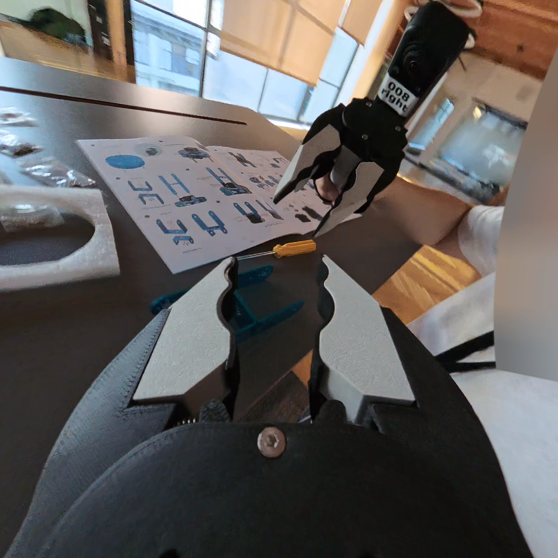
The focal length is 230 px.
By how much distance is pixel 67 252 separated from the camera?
0.683ft

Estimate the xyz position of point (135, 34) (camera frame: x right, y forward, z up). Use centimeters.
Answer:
(-164.8, 269.6, 281.7)

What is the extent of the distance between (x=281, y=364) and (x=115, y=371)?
154mm

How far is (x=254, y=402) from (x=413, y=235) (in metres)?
0.453

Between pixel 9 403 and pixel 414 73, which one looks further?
pixel 414 73

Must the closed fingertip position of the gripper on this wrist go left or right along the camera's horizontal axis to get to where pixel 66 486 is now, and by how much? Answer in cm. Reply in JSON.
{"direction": "left", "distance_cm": 4.2}

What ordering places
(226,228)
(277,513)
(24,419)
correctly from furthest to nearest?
(226,228) → (24,419) → (277,513)

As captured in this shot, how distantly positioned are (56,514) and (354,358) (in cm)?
7.4

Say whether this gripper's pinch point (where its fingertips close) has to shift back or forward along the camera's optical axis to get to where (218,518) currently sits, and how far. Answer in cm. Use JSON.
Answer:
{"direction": "back", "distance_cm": 11.2}

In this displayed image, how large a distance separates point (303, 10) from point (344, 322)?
207.47 inches

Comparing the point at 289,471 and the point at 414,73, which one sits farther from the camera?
the point at 414,73

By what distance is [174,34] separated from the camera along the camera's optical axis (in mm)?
2880

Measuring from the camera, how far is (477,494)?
46 millimetres

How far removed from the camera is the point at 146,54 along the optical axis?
2.859 metres

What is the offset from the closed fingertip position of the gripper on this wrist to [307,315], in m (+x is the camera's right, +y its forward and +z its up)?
(0.032, 0.104, -0.055)

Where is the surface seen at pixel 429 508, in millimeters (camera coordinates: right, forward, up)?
(27, 41, -41)

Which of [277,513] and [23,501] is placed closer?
[277,513]

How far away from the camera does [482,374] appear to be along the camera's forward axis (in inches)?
8.19

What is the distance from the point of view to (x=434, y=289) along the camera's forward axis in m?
2.778

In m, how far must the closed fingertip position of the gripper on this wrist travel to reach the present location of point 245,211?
0.212

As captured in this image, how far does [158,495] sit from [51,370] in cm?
16.3

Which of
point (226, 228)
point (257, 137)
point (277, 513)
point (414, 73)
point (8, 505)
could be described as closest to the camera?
point (277, 513)

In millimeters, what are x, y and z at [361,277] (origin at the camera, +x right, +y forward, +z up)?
(121, 343, 3)

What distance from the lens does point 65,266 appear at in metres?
0.185

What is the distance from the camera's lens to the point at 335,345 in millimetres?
77

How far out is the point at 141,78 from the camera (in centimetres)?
300.1
